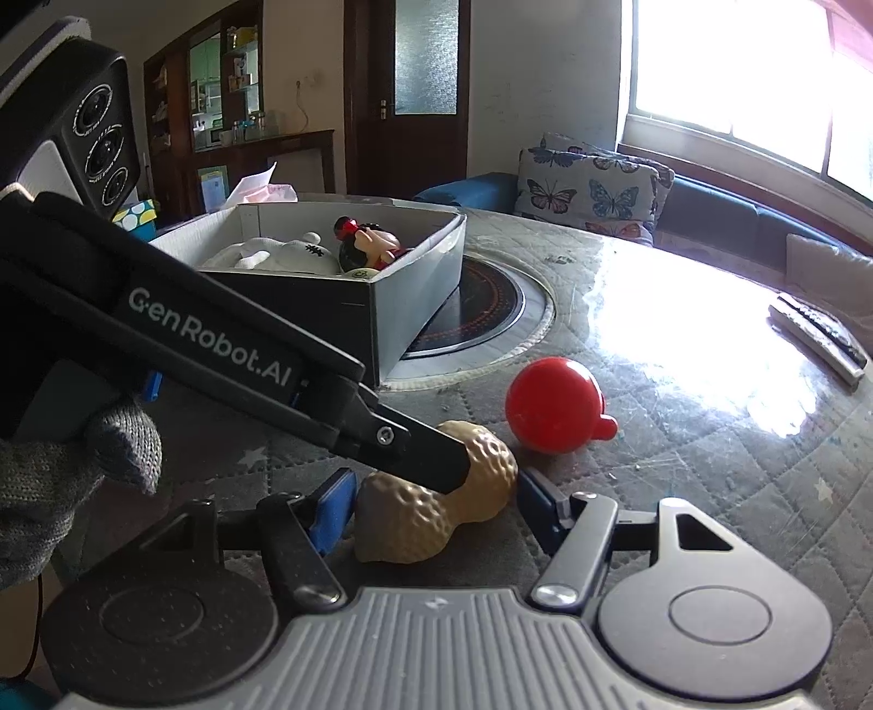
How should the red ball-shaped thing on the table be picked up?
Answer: Gently, so it doesn't roll away.
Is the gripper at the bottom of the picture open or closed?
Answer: It is partly open, with a gap between its two jaws.
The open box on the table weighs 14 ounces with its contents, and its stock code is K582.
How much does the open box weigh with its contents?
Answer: 14 ounces
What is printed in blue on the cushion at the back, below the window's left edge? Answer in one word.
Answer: Butterfly
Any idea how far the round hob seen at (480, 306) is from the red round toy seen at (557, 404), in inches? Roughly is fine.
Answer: 7
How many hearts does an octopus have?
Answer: An octopus has three hearts.
